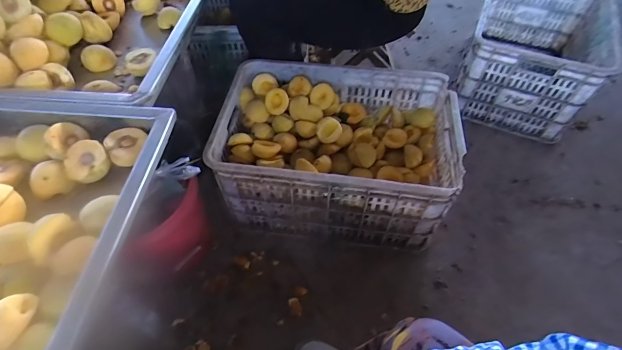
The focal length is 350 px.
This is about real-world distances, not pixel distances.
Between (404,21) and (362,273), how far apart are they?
0.68m

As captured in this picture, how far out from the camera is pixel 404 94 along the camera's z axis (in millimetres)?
895

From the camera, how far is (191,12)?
2.220ft

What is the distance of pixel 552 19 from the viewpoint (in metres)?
1.28

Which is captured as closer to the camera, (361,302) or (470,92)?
(361,302)

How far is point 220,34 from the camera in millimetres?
932

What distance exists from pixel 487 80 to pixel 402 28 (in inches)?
12.38

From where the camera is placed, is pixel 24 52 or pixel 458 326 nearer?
pixel 24 52

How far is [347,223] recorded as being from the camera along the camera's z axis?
819 mm

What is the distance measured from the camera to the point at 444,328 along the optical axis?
1.197ft

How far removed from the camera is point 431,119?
0.90m

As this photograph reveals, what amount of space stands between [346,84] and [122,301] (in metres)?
0.68

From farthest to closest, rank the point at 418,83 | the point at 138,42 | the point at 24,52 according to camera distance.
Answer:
the point at 418,83
the point at 138,42
the point at 24,52

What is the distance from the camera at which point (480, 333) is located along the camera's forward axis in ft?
2.45

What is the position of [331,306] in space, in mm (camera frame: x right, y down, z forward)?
(46, 300, 789)

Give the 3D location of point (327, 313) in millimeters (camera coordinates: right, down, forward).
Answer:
(37, 314, 785)

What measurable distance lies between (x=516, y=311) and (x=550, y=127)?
0.67 m

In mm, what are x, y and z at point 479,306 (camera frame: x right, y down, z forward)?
(383, 298, 784)

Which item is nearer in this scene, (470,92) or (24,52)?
(24,52)

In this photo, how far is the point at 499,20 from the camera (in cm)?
134.3

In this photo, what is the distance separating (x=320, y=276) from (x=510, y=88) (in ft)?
2.65

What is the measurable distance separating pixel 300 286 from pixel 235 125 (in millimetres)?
416

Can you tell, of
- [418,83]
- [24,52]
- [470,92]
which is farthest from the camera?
[470,92]
